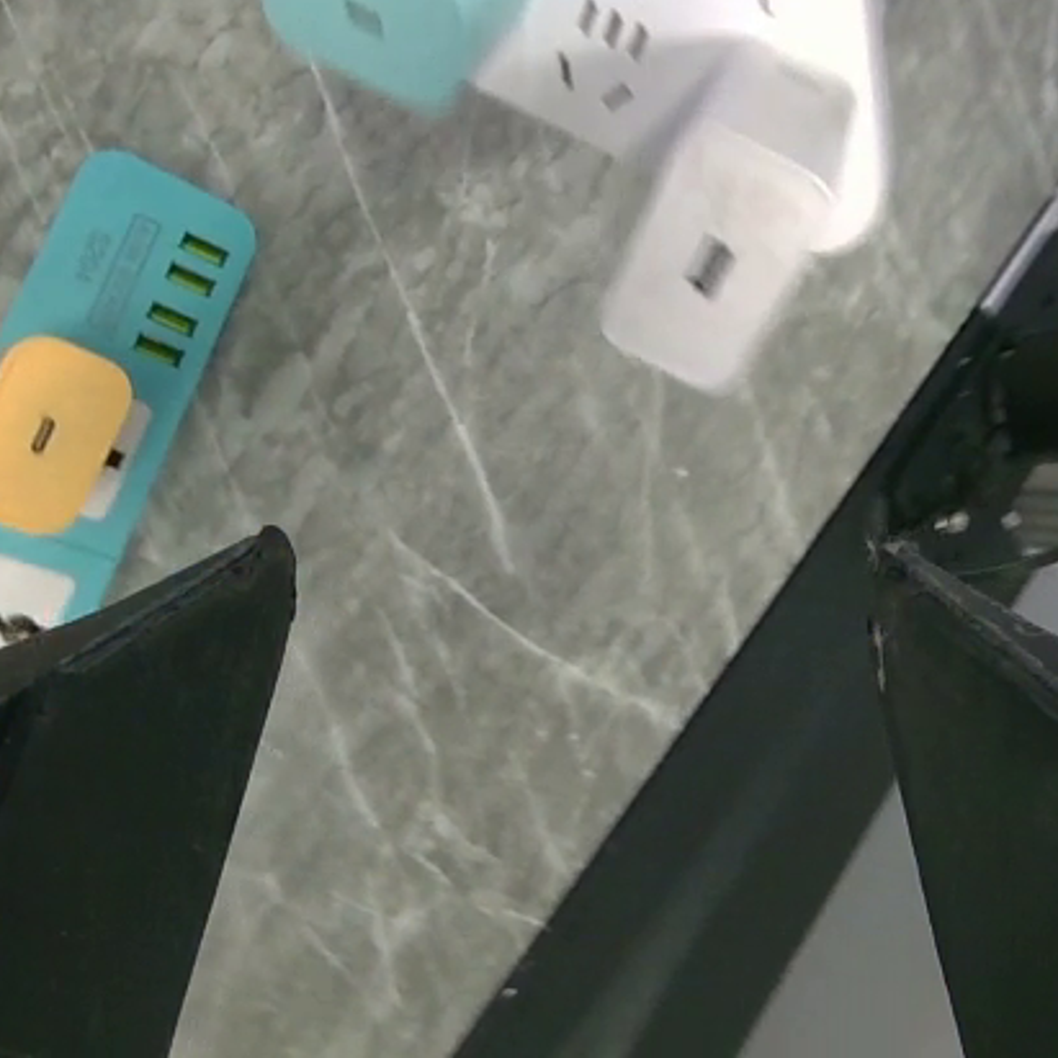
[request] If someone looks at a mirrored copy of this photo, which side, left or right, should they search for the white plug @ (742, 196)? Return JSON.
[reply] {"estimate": "left"}
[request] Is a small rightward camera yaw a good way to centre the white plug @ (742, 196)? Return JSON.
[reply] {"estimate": "yes"}
